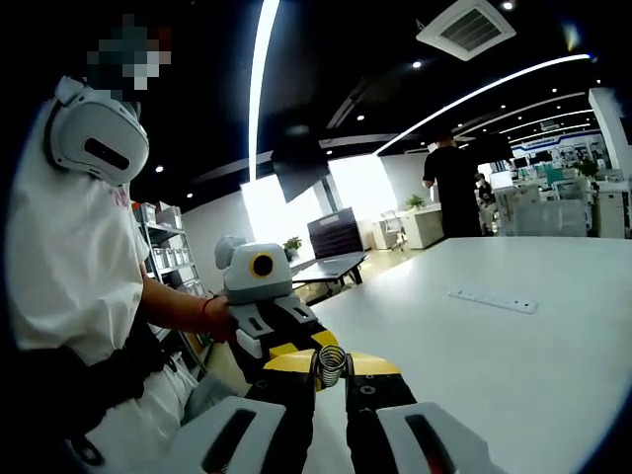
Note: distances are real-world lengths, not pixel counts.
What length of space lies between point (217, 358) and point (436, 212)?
4483 mm

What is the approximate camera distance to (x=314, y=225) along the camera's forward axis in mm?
1177

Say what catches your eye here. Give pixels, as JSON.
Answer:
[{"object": "person", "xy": [454, 188]}, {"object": "coil", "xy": [332, 361]}]

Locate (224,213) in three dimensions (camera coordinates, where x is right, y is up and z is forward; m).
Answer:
(-2.201, 0.868, 4.163)

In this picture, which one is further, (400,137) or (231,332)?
(400,137)

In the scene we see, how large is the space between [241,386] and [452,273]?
1.667 m

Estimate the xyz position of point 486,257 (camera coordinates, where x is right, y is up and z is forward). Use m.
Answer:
(0.666, -0.016, 0.681)

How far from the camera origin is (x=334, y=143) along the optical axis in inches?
170.17

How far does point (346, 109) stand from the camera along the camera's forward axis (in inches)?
127.39

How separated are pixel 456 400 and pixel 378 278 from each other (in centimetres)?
72.3

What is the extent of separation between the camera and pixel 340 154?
5101 millimetres

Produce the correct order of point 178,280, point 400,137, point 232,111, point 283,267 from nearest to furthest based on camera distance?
point 283,267 < point 232,111 < point 178,280 < point 400,137

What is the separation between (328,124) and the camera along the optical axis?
12.007 ft

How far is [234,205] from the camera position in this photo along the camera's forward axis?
4226 mm

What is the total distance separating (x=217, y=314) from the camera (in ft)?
0.795

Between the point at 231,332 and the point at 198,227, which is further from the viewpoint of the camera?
the point at 198,227

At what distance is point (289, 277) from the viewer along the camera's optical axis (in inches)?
9.35

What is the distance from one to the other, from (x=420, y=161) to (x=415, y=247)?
3.346 m
